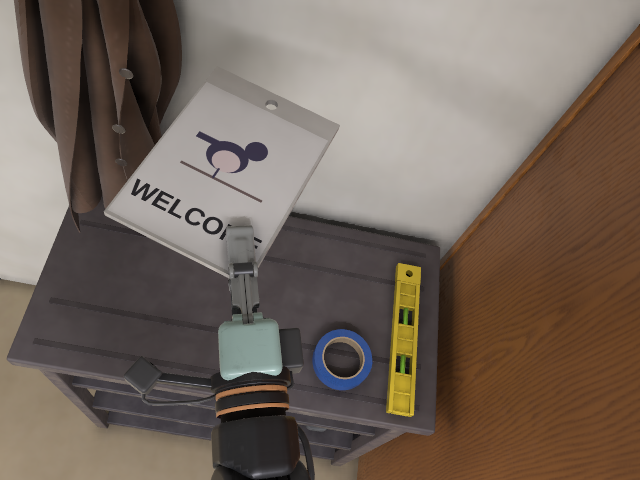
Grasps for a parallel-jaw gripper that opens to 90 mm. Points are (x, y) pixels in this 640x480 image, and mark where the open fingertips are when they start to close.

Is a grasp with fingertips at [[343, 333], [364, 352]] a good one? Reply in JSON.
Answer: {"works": false, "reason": "too_narrow"}

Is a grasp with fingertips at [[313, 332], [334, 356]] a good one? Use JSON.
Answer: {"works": true}

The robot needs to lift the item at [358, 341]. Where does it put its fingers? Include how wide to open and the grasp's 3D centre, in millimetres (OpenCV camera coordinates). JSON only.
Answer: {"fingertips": [[314, 339], [331, 352]], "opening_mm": 41, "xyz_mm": [5, 205, 1088]}

